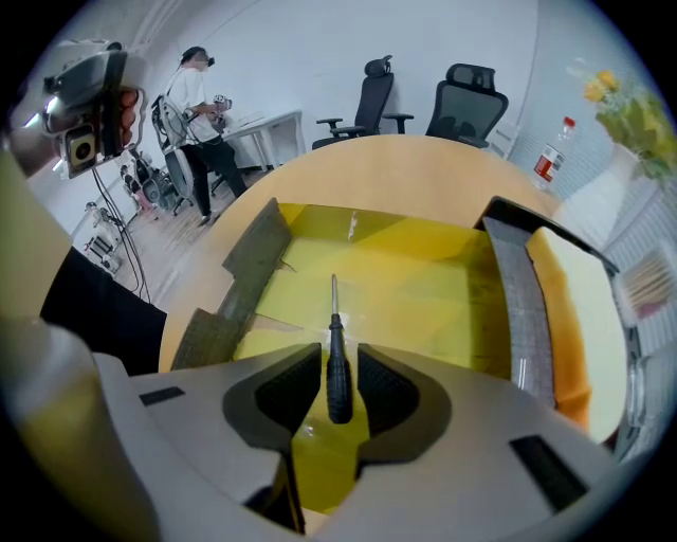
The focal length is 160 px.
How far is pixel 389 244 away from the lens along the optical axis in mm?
149

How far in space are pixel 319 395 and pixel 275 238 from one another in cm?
14.5

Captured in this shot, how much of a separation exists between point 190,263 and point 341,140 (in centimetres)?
153.0

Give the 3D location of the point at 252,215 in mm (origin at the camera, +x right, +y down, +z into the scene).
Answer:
(-135, -83, 225)

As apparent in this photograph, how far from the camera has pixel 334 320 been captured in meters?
0.12

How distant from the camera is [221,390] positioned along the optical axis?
0.04 meters

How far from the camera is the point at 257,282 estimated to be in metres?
0.14

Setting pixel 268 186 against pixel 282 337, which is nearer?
pixel 282 337

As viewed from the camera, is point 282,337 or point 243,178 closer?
point 282,337

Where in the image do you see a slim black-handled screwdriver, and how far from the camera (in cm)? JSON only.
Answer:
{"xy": [336, 374], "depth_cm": 10.1}

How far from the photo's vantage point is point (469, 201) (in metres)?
0.20

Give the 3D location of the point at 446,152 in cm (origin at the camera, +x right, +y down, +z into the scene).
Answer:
(28.2, -30.1, 31.4)

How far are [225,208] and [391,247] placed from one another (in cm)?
224.6

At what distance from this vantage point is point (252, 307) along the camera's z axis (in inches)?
5.39

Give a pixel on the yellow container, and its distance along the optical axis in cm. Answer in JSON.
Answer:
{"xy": [423, 269], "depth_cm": 14.2}

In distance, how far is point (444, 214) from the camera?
0.19 meters

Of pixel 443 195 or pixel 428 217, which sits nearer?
pixel 428 217

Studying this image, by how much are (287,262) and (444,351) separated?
0.544ft

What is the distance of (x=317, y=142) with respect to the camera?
4.177ft
